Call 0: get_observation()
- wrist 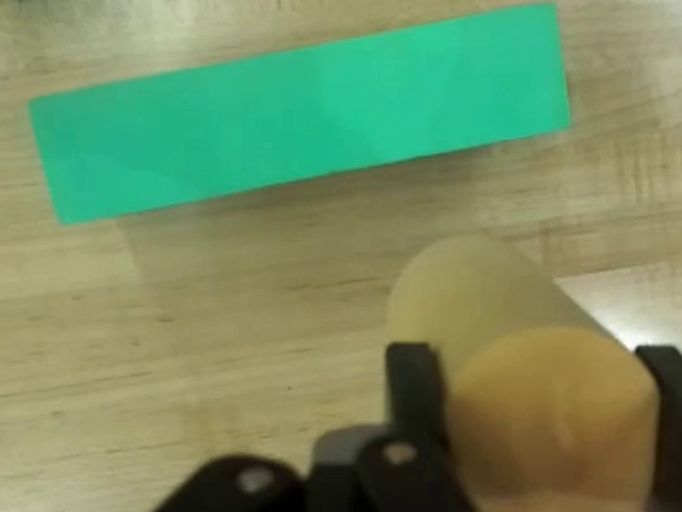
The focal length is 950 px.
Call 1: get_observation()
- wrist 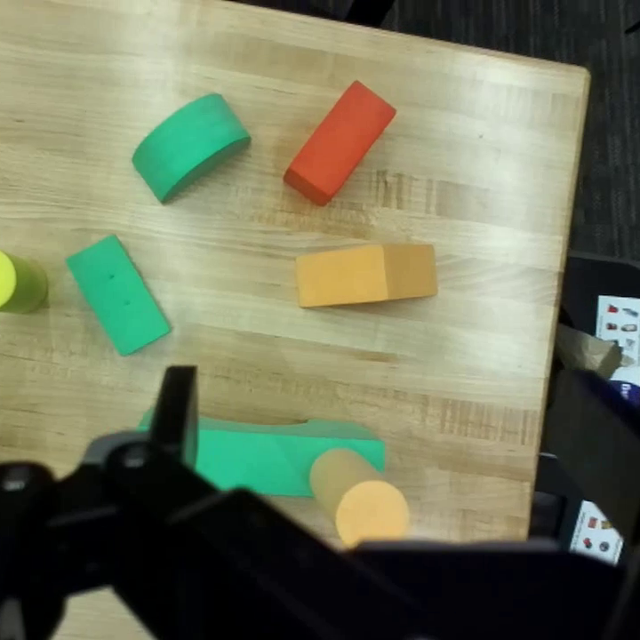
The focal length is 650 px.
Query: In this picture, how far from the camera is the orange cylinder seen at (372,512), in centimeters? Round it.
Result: 32 cm.
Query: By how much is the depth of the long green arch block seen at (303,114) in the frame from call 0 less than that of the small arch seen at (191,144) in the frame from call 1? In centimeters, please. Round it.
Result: 15 cm.
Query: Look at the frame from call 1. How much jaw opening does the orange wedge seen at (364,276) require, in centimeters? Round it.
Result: 4 cm.
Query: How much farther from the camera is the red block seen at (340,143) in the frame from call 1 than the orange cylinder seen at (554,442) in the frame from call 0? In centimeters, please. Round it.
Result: 28 cm.
